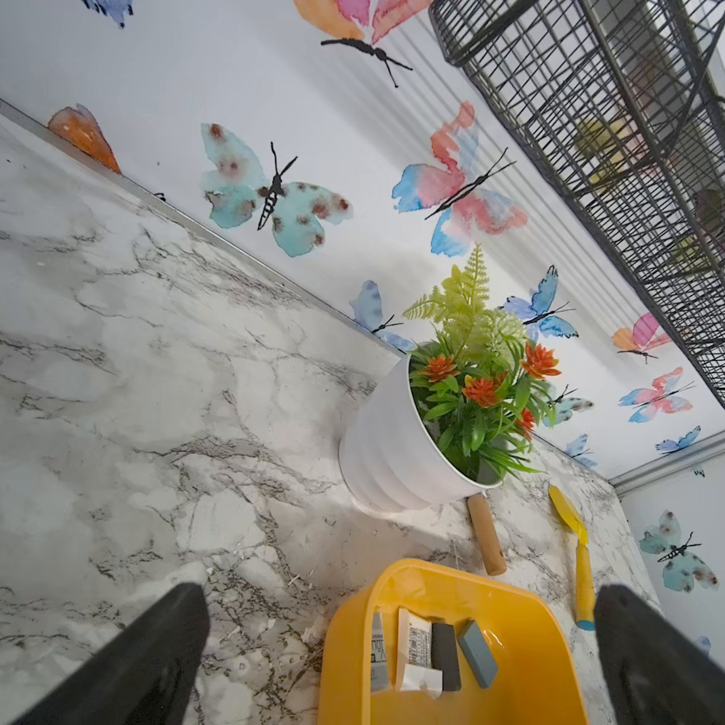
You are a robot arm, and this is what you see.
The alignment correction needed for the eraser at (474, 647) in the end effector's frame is 69 mm right and 286 mm down.
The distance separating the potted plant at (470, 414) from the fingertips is 229 mm.
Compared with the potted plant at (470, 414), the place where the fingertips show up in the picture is lower.
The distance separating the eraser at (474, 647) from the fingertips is 334 mm.
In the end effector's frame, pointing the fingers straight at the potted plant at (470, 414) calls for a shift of 57 mm right and 84 mm down.
